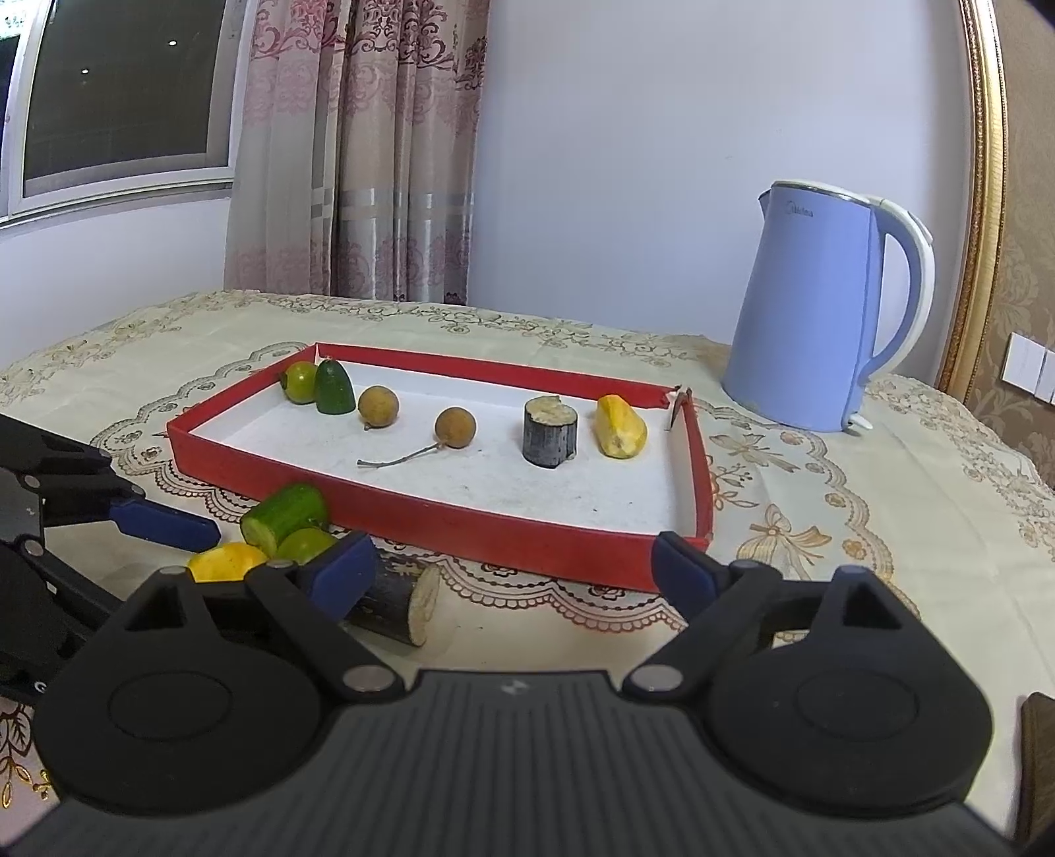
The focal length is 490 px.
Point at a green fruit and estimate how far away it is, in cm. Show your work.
Pixel: (335, 397)
Edge pixels: (332, 359), (336, 414)
Size in the image = √((336 − 332)² + (414 − 359)²) = 55 px
Actual size ≈ 4.2 cm
Distance = focal length × actual size / size in the image = 490 × 4.2 / 55 = 37.4 cm
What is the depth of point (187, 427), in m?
0.275
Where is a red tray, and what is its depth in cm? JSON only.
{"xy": [459, 510], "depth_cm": 21.6}
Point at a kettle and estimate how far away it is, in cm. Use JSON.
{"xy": [804, 358], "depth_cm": 40.1}
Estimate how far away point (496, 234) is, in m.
1.375
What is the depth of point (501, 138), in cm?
125.9
